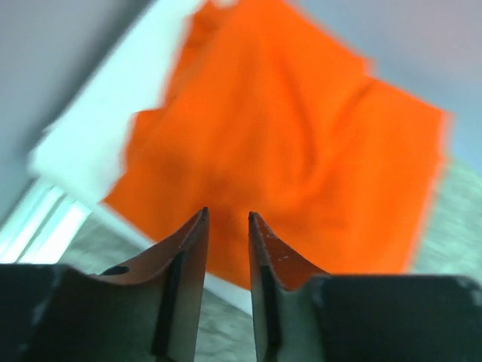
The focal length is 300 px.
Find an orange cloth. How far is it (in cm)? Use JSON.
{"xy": [275, 126], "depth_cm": 20.9}
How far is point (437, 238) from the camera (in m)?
0.315
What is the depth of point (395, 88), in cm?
25.3
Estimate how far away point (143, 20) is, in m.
0.213
